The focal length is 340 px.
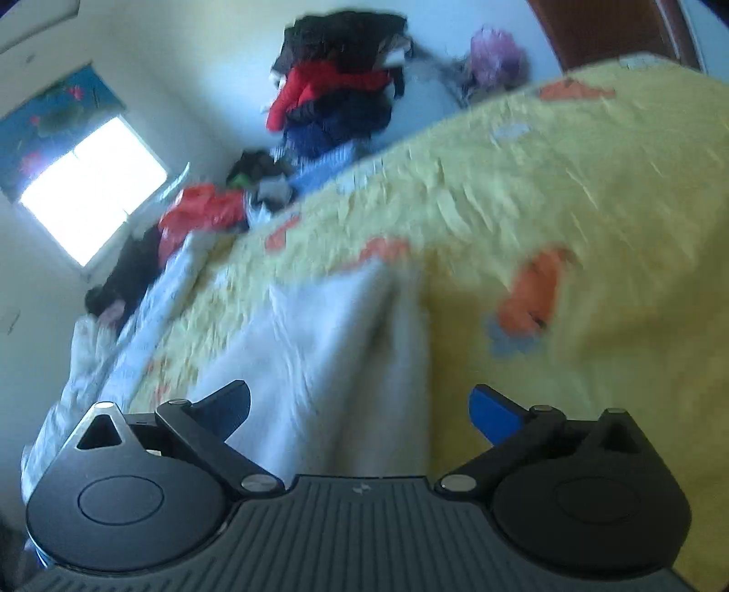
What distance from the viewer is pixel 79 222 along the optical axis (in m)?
1.643

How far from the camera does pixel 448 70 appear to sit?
4.637 ft

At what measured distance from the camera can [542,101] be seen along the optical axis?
1.269 feet

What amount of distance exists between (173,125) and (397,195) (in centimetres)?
280.4

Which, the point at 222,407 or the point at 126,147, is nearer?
the point at 222,407

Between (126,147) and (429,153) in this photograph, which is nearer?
(429,153)

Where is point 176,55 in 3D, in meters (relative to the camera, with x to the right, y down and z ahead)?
(-1.533, -2.067, 1.912)

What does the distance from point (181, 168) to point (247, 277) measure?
2.371 metres

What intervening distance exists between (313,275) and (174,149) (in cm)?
264.3

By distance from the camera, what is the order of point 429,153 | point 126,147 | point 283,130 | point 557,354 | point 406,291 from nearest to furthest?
point 557,354 → point 406,291 → point 429,153 → point 283,130 → point 126,147

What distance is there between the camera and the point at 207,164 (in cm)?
246.9

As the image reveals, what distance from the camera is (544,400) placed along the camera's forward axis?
6.36 inches

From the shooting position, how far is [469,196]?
338 millimetres

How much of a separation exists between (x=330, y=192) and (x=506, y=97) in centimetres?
38.0

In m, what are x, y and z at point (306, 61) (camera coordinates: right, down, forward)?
(-0.267, -1.202, 1.346)

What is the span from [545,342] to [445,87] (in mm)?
1675

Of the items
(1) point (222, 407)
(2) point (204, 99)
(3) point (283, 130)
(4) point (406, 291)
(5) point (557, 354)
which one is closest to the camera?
(1) point (222, 407)

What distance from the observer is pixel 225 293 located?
59.2 cm

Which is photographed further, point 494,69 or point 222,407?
point 494,69

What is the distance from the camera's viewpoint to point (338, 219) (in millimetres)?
508

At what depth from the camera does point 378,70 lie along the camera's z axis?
1.453 metres

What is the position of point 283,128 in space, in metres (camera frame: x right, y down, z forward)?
(-0.427, -0.970, 1.650)

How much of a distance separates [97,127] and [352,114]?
203.9cm
